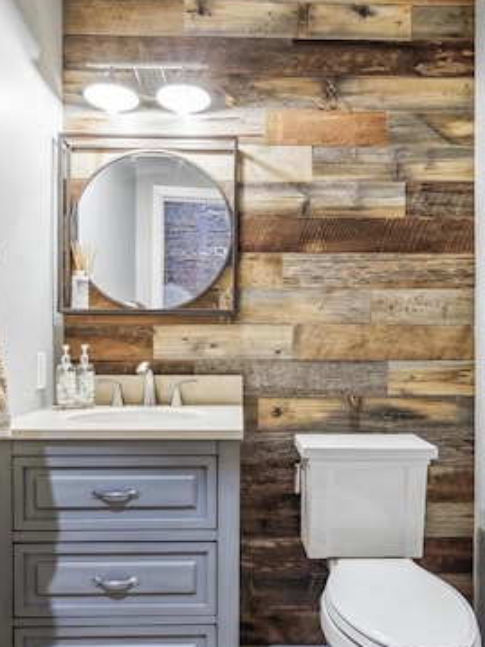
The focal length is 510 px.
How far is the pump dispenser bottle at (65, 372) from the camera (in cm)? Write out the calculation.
Opposite edges: (65, 344), (65, 408)
Real size ≈ 23.1 cm
Size in the image = 408 - 344 = 64 px
Depth = focal length * real size / size in the image = 510 * 23.1 / 64 = 184.1 cm
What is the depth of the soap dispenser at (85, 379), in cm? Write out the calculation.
Opposite edges: (86, 343), (85, 407)
Real size ≈ 23.3 cm
Size in the image = sqrt((86 - 85)^2 + (407 - 343)^2) = 64 px
Depth = focal length * real size / size in the image = 510 * 23.3 / 64 = 185.7 cm
